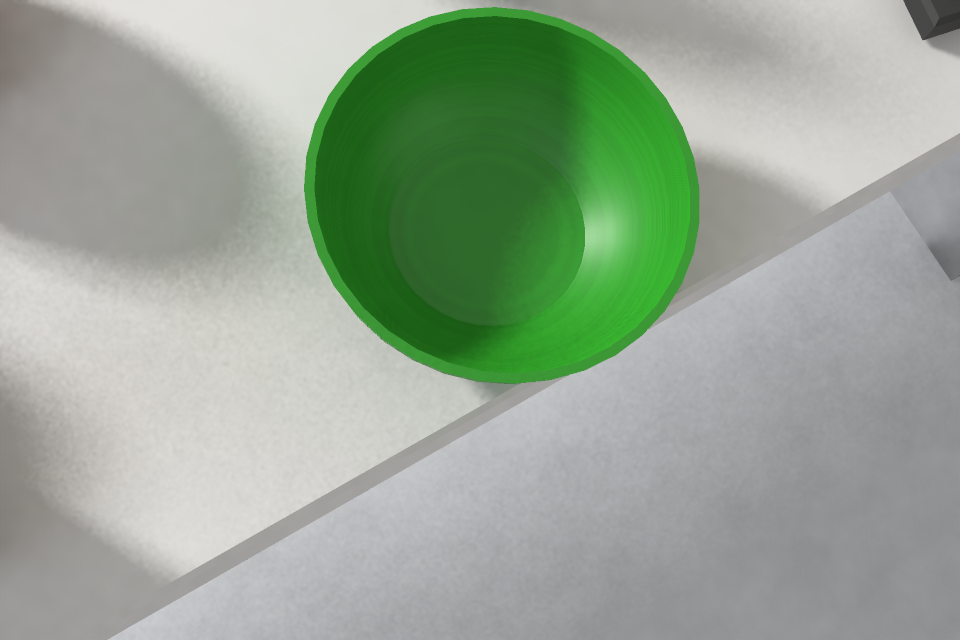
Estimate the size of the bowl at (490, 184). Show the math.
Actual span ≈ 11.7 cm
Opposite edges: (362, 56), (641, 335)
Apparent span = √((641 − 362)² + (335 − 56)²) = 395 px
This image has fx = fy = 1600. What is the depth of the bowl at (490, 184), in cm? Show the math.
Depth = focal length × actual span / apparent span = 1600 × 11.7 / 395 = 47.4 cm
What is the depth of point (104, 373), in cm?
48.2
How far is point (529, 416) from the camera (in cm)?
118.3
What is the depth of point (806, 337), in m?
1.229
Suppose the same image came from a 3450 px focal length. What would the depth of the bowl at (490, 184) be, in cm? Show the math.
Depth = focal length × actual span / apparent span = 3450 × 11.7 / 395 = 102.2 cm
